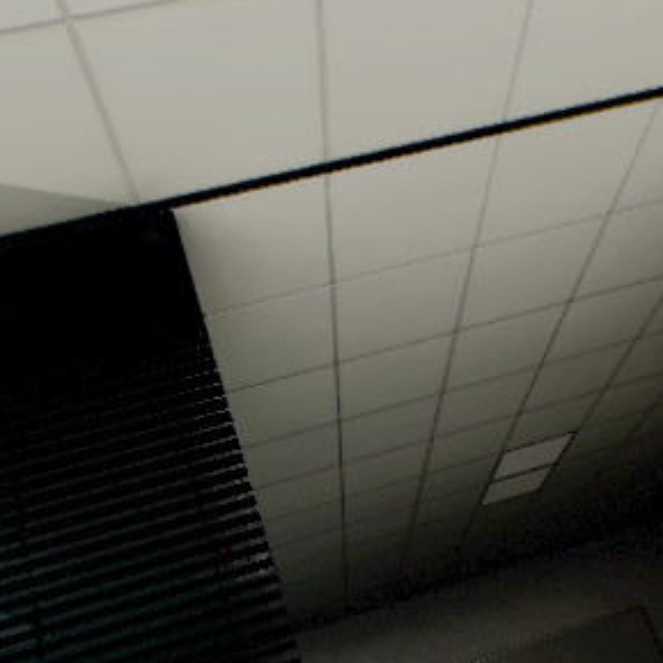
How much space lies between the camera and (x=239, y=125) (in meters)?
1.91

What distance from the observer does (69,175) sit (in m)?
1.88

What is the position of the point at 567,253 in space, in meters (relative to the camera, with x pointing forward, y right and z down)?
(2.76, 0.87, -0.26)

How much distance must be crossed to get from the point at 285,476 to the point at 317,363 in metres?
1.00

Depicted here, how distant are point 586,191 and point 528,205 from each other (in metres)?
0.20

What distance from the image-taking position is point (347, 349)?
2.86 m

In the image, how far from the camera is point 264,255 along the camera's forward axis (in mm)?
2297

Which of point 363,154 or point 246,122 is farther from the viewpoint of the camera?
point 363,154

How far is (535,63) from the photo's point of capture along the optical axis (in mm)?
2011

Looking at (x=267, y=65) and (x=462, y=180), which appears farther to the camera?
(x=462, y=180)

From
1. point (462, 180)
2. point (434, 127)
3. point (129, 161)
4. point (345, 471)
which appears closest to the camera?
point (129, 161)

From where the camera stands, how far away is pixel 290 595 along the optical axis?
561cm

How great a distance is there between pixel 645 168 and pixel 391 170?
92cm

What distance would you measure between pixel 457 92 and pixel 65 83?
93 cm

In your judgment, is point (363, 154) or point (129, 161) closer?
point (129, 161)

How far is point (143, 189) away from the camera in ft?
6.48

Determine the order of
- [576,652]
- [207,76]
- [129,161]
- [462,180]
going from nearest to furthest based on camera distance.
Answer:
[207,76], [129,161], [462,180], [576,652]

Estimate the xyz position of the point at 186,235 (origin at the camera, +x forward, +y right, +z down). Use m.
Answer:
(2.14, -0.39, -0.24)

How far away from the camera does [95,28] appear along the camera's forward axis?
163 centimetres

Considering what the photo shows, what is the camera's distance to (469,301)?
283cm

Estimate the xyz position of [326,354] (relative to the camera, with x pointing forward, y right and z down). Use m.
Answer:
(2.84, -0.01, 0.11)

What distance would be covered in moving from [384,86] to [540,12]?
397 millimetres

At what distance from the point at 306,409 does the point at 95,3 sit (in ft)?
6.08
